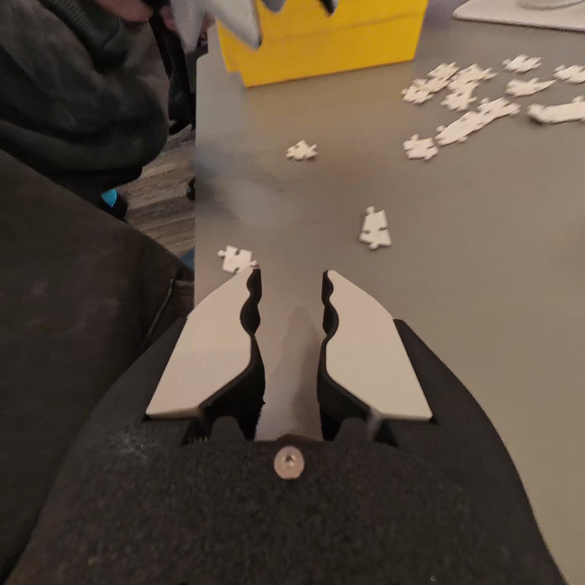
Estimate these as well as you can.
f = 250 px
nearer the camera, pixel (212, 6) or pixel (245, 166):
pixel (212, 6)
estimated 3D distance, pixel (361, 329) to pixel (350, 68):
464mm
pixel (245, 166) ↔ pixel (25, 467) distance:
326mm
pixel (350, 68) depth from viewpoint:
377mm
pixel (117, 275) depth (from camera):
209mm
estimated depth of pixel (25, 467):
147mm
distance camera to pixel (361, 329):
88mm
pixel (37, 96) depth value:
212mm
